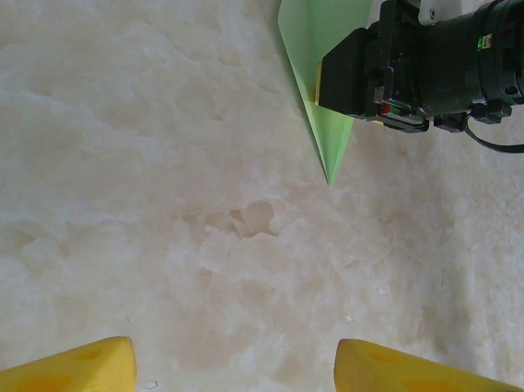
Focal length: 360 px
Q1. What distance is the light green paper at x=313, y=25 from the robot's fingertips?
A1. 314 mm

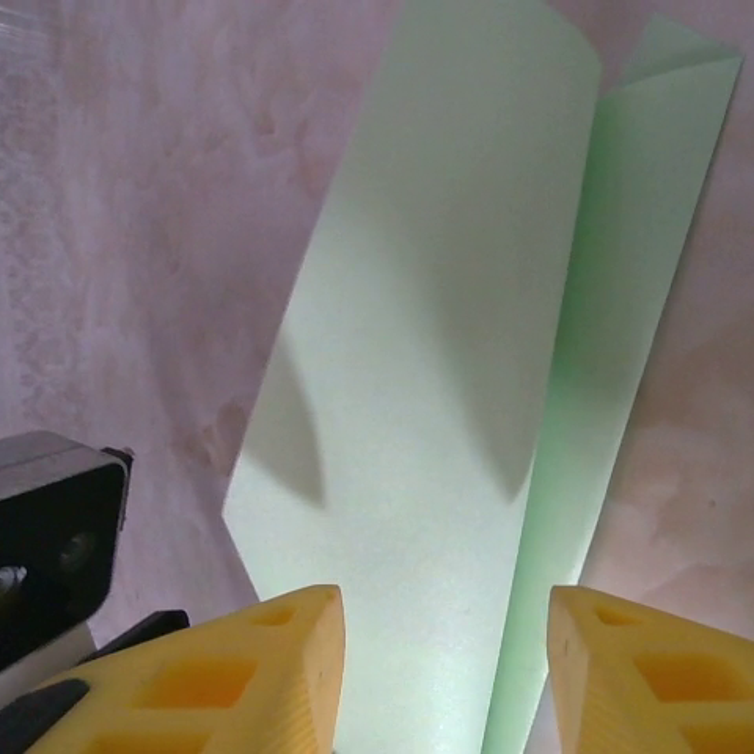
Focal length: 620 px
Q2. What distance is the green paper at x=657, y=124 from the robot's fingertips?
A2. 85 mm

